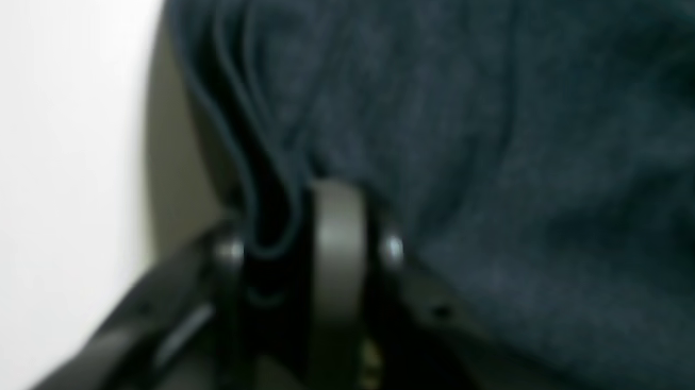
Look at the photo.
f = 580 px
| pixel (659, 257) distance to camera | 163 mm |
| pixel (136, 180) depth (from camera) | 129 mm |
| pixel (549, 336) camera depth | 142 mm |
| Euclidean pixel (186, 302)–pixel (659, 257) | 134 mm |
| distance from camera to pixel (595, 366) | 144 mm |
